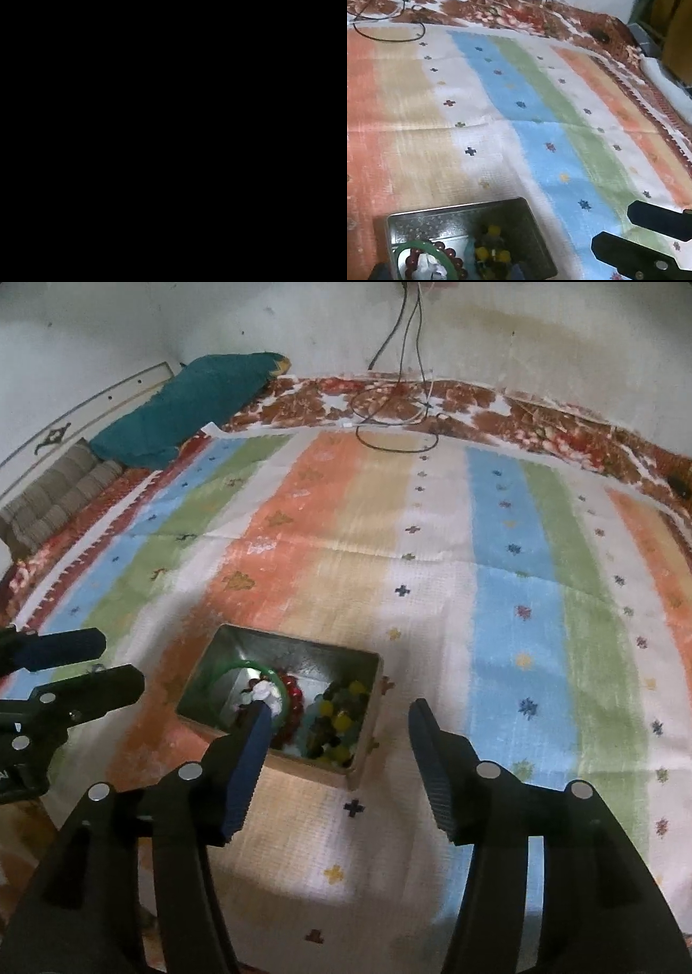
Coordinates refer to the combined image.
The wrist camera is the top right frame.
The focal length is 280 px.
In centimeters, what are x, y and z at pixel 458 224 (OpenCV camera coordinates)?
(-6.0, 8.5, 26.2)

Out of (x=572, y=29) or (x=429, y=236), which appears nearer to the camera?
(x=429, y=236)

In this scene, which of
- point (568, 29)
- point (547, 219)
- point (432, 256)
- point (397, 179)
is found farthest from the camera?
point (568, 29)

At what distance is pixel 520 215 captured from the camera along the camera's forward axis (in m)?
0.27

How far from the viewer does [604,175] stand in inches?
18.58

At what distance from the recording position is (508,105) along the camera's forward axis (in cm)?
50.6

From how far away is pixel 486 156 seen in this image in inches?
15.31

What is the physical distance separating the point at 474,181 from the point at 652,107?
0.76 metres

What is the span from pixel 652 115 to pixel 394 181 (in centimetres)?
79.6

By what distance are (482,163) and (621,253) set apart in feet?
0.87

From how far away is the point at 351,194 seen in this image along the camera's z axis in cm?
26.1

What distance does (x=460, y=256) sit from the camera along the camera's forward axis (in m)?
0.27

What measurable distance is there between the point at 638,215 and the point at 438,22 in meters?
0.73

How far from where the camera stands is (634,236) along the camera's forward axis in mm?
391

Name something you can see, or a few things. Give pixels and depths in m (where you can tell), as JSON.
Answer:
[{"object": "green bangle", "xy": [403, 260]}, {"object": "striped cloth", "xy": [401, 130], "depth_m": 0.367}, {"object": "metal tin", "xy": [518, 215], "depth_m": 0.278}, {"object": "dark red bead bracelet", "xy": [457, 264]}]

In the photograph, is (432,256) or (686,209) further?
(686,209)

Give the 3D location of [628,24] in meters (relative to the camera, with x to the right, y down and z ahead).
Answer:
(0.611, -0.637, 1.318)

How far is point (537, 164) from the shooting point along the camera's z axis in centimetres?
41.7
